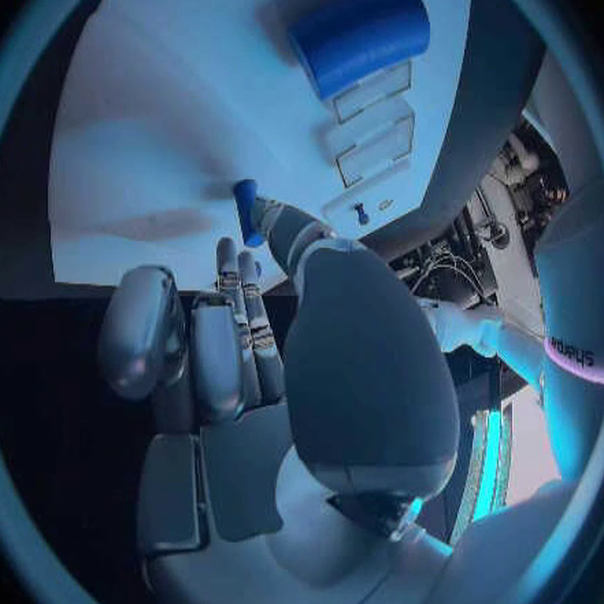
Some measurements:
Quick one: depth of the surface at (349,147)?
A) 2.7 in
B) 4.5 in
B

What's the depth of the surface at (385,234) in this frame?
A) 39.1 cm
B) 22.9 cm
A

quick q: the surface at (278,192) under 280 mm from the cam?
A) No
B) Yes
B

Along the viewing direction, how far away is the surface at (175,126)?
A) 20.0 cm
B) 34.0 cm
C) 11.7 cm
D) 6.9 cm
D

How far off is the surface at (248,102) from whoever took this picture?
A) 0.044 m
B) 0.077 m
B

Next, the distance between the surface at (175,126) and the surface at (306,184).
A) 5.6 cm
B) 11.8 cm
B

